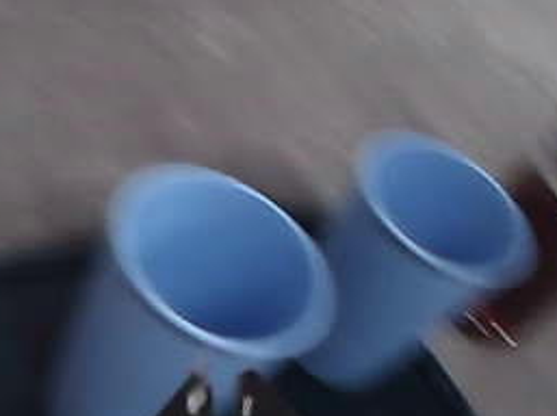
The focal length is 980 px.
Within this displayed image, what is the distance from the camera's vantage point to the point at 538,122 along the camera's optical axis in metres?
0.784

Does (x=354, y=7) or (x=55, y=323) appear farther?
(x=354, y=7)

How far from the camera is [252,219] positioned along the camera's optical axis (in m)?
0.384

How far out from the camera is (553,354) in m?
0.591

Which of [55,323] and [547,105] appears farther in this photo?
[547,105]

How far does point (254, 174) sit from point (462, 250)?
0.497 ft

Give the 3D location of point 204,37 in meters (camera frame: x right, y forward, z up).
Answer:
(-0.049, 0.649, 0.113)

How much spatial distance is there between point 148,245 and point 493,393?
24.7cm

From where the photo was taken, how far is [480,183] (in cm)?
46.4

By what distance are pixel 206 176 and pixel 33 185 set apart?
0.488 ft

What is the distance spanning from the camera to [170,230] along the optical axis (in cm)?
38.2

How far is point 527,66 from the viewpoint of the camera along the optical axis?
0.846 m

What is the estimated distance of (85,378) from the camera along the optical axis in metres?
0.363

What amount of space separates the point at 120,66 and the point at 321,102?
0.146 m

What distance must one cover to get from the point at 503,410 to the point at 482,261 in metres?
0.121

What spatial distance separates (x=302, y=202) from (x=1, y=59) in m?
0.191

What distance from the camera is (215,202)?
0.381 meters

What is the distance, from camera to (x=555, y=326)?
61.1cm

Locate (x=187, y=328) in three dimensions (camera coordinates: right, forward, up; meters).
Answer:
(-0.030, 0.319, -0.039)

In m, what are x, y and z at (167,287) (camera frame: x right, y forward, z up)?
(-0.045, 0.401, -0.032)
